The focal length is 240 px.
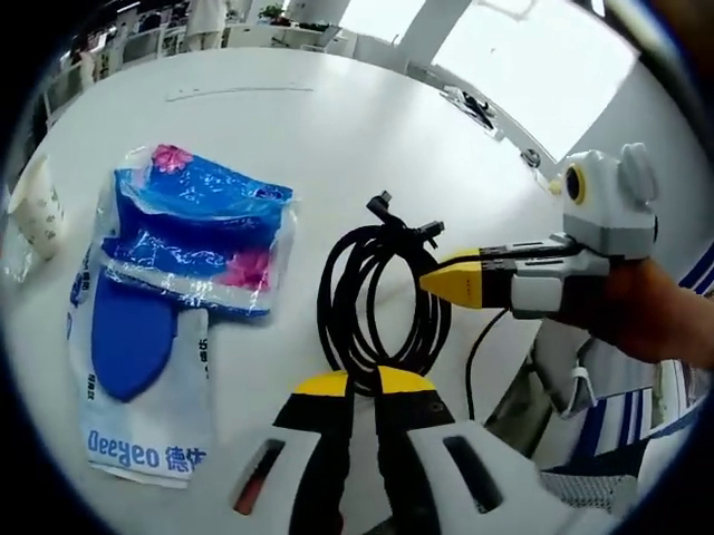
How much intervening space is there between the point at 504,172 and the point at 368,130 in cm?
48.5

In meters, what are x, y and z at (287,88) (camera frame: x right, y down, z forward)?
(-0.146, -0.336, 0.335)

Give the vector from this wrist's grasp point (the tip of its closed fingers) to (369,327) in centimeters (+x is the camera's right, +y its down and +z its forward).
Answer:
(0.6, -1.0, 2.9)

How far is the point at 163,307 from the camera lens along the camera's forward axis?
102 millimetres

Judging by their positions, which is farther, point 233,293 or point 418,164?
point 418,164

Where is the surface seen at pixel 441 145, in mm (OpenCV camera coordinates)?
(163, -256, 435)

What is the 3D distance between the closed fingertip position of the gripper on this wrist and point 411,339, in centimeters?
5.0

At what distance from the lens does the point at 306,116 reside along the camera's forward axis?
0.29 metres

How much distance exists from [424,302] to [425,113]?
0.62 metres

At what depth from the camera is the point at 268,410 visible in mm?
109

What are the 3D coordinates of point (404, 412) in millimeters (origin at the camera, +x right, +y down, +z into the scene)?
(14, 50, 68)

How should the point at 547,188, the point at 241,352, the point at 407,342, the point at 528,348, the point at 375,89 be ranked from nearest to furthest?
the point at 241,352 → the point at 407,342 → the point at 528,348 → the point at 375,89 → the point at 547,188

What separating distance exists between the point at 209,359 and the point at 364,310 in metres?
0.11

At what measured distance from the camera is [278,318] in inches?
5.60

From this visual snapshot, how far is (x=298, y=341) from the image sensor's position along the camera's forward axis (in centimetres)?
14.0

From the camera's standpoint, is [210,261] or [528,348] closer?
[210,261]

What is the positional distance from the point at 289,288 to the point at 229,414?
9.4 centimetres

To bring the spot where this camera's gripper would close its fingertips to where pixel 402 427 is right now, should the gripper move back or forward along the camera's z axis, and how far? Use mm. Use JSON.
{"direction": "back", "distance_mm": 64}

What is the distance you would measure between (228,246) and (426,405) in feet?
0.44

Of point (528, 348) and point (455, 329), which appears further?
point (528, 348)

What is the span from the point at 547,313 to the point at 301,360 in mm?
152

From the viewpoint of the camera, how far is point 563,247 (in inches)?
5.03

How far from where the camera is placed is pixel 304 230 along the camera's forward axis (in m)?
0.19

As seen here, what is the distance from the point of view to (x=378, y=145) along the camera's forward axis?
1.033ft

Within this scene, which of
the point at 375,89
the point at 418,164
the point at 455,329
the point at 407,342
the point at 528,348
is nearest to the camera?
the point at 407,342

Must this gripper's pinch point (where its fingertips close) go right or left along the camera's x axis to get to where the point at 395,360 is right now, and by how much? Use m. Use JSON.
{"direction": "right", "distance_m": 0.023}

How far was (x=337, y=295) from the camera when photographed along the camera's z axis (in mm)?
140
